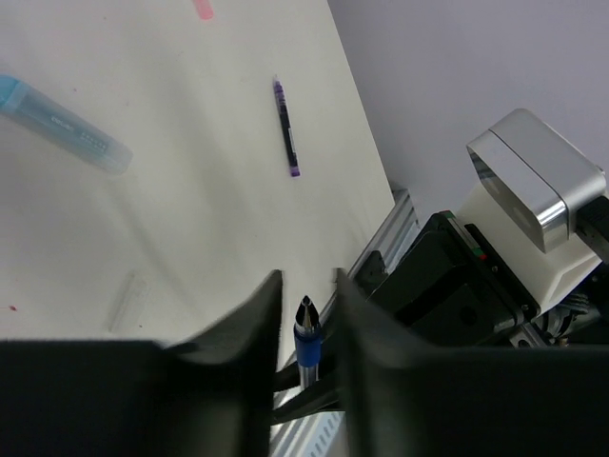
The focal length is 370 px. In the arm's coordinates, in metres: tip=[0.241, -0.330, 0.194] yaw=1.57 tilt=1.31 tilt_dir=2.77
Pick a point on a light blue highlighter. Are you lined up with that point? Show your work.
Light blue highlighter: at (29, 107)
Spot straight below the gripper: (95, 296)
Error right in the image ≈ -0.061 m
Error up in the image ≈ 0.112 m
Image right, in the arm's axes = (cos(yaw), sin(yaw)) = (cos(1.57), sin(1.57)) = (0.001, 1.000)
Image up, in the arm's axes = (-sin(yaw), cos(yaw)) = (-1.000, 0.001)
Move = error right * image right + error up * image up = -0.061 * (0.001, 1.000) + 0.112 * (-1.000, 0.001) = (-0.112, -0.061) m
Goal = tip + move = (0.241, -0.330) + (-0.112, -0.061) = (0.129, -0.391) m
Length of the move = sqrt((-0.112)^2 + (-0.061)^2) = 0.128 m
Lined up (within 0.02 m)? 0.128 >= 0.02, so no
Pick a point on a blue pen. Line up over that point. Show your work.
Blue pen: at (307, 328)
Spot straight below the gripper: (95, 296)
Error right in the image ≈ -0.009 m (measured in the arm's xy plane; from this camera angle, the point appears right of the landing spot)
Error up in the image ≈ -0.020 m
Image right, in the arm's axes = (cos(yaw), sin(yaw)) = (cos(1.57), sin(1.57)) = (0.001, 1.000)
Image up, in the arm's axes = (-sin(yaw), cos(yaw)) = (-1.000, 0.001)
Move = error right * image right + error up * image up = -0.009 * (0.001, 1.000) + (-0.020) * (-1.000, 0.001) = (0.020, -0.009) m
Goal = tip + move = (0.241, -0.330) + (0.020, -0.009) = (0.261, -0.339) m
Length of the move = sqrt(0.020^2 + (-0.009)^2) = 0.022 m
Lined up before moving (within 0.02 m)? 0.022 >= 0.02, so no
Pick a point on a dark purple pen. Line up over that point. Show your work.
Dark purple pen: at (278, 88)
Spot straight below the gripper: (95, 296)
Error right in the image ≈ 0.172 m
Error up in the image ≈ 0.255 m
Image right, in the arm's axes = (cos(yaw), sin(yaw)) = (cos(1.57), sin(1.57)) = (0.001, 1.000)
Image up, in the arm's axes = (-sin(yaw), cos(yaw)) = (-1.000, 0.001)
Move = error right * image right + error up * image up = 0.172 * (0.001, 1.000) + 0.255 * (-1.000, 0.001) = (-0.255, 0.172) m
Goal = tip + move = (0.241, -0.330) + (-0.255, 0.172) = (-0.014, -0.158) m
Length of the move = sqrt((-0.255)^2 + 0.172^2) = 0.308 m
Lined up before moving (within 0.02 m)? 0.308 >= 0.02, so no
